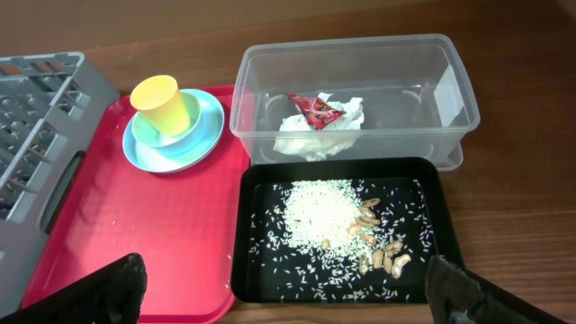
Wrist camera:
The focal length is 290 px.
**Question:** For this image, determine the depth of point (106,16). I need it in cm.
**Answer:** Approx. 66.0 centimetres.

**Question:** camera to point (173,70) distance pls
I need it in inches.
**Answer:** Approx. 24.8 inches.

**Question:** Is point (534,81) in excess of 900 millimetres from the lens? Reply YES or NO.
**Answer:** NO.

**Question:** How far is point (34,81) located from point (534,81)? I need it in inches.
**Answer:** Approx. 37.0 inches.

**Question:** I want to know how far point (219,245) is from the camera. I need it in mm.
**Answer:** Approx. 412 millimetres.

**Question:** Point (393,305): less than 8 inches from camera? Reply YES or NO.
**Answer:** NO.

